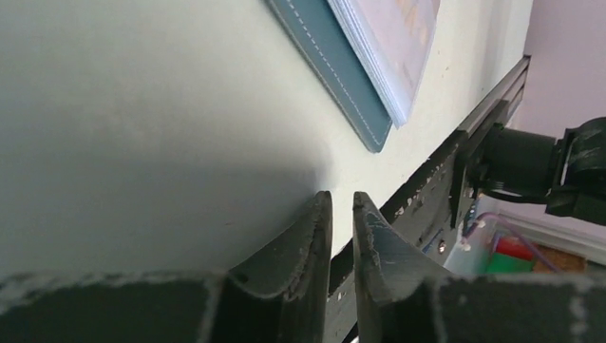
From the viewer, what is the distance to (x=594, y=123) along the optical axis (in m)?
0.333

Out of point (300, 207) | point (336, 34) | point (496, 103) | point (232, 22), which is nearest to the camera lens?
point (232, 22)

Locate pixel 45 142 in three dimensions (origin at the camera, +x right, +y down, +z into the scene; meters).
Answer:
(-0.042, -0.005, 0.070)

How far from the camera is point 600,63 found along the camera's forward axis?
55.8 centimetres

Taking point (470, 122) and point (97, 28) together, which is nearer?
point (97, 28)

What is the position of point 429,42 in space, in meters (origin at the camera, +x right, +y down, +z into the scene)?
(0.057, -0.058, 0.174)

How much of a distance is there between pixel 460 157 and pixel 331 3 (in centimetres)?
24.3

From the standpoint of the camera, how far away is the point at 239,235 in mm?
118

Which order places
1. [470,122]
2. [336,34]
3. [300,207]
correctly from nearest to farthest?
[336,34], [300,207], [470,122]

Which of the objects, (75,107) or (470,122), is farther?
(470,122)

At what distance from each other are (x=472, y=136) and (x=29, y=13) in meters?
0.343

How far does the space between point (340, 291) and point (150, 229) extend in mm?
112

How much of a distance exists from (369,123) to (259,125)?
0.184 feet

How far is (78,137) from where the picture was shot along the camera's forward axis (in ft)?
0.243

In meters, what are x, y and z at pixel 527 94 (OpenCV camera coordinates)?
(0.372, -0.127, 0.634)

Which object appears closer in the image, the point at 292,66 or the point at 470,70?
the point at 292,66

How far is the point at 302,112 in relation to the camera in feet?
0.420

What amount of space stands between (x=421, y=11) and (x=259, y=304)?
0.482 ft

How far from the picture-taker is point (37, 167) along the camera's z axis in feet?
0.231

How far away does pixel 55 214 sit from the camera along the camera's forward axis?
7.5 centimetres

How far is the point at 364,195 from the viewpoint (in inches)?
5.53

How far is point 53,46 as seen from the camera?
67 millimetres
